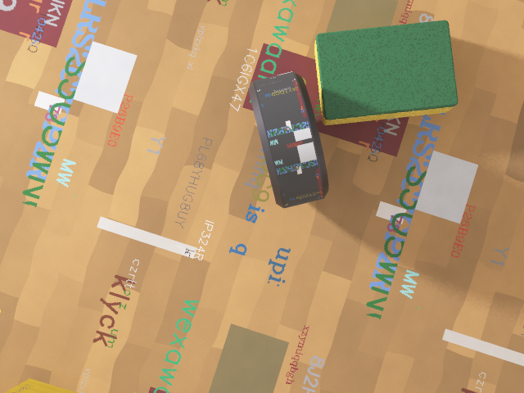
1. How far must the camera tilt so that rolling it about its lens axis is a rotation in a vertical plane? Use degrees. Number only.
87
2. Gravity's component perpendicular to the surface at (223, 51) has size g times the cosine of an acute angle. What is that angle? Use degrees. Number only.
0
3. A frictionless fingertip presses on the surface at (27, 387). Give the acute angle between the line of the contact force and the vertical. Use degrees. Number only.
90
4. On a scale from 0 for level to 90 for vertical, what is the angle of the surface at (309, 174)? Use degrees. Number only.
41
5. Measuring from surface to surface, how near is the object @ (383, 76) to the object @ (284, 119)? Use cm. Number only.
1.1
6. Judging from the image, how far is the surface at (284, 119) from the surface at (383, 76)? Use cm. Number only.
9.4
